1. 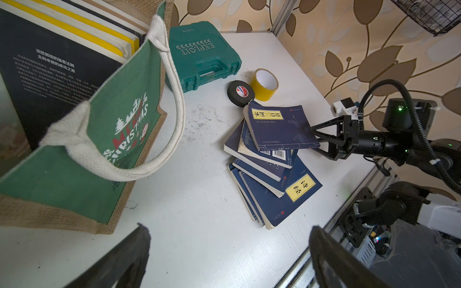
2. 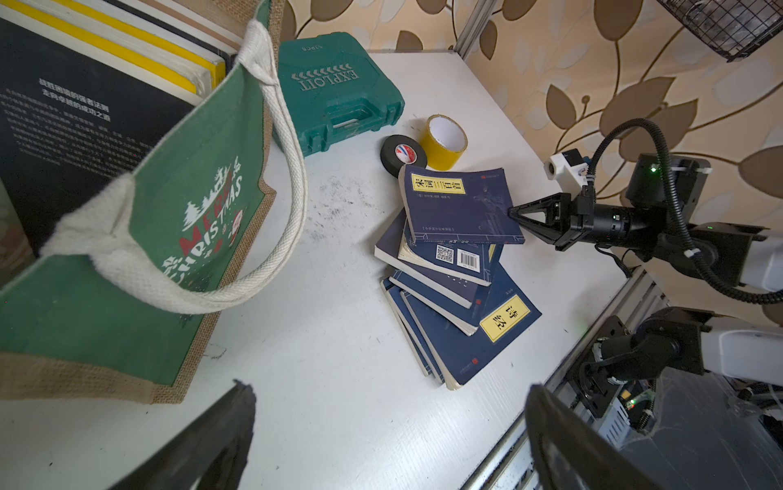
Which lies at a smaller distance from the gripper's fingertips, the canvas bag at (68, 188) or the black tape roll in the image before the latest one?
The canvas bag.
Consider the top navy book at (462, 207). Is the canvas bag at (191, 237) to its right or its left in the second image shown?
Left.
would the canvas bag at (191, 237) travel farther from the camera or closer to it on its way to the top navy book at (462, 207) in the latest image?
Farther.
